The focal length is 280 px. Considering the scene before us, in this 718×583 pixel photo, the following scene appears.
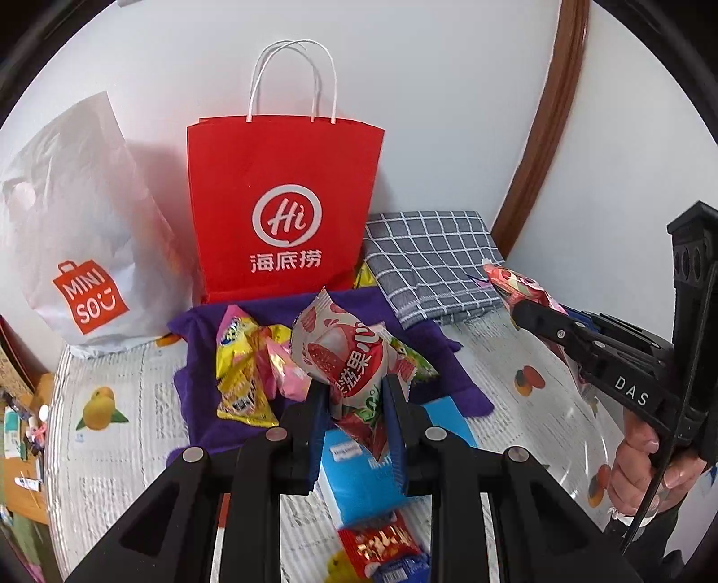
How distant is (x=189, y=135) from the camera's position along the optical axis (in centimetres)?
19.5

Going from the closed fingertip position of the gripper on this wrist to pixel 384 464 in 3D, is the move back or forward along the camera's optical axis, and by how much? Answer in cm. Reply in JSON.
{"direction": "forward", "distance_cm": 8.1}

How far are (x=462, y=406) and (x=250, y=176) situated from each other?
0.368 meters

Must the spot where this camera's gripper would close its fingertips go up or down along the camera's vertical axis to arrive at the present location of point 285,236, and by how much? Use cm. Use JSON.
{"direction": "up", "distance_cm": 12.9}

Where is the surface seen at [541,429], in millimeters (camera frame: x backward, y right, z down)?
(-316, 281, 177)

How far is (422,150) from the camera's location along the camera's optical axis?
43.5cm

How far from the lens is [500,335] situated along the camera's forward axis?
0.462 metres

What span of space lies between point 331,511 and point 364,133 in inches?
15.73

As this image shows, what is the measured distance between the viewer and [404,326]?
0.390 m

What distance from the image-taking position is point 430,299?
41.1 cm

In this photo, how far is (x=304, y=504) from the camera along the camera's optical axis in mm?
220

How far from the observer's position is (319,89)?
29.5 centimetres

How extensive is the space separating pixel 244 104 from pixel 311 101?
0.311ft

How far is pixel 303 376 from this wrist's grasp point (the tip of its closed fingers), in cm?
13.5

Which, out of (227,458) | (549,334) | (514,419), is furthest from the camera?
(514,419)

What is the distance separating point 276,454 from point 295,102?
407 mm

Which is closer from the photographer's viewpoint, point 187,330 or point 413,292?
point 187,330

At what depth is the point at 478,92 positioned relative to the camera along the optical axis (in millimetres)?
363

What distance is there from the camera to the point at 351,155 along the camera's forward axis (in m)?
0.289

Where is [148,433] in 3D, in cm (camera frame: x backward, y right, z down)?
(-22.7, -23.4, 13.9)

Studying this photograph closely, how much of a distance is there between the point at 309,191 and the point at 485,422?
37.1 centimetres

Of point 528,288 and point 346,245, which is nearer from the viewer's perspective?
point 528,288

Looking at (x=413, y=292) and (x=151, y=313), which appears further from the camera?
(x=413, y=292)

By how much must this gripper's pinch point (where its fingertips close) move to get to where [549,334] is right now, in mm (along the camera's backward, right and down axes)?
(-1, 114, -21)

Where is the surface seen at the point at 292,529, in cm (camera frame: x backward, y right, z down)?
(-19.9, -5.9, 20.9)

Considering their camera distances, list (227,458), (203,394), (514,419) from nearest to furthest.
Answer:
(227,458) → (203,394) → (514,419)

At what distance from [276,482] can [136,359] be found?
0.360 meters
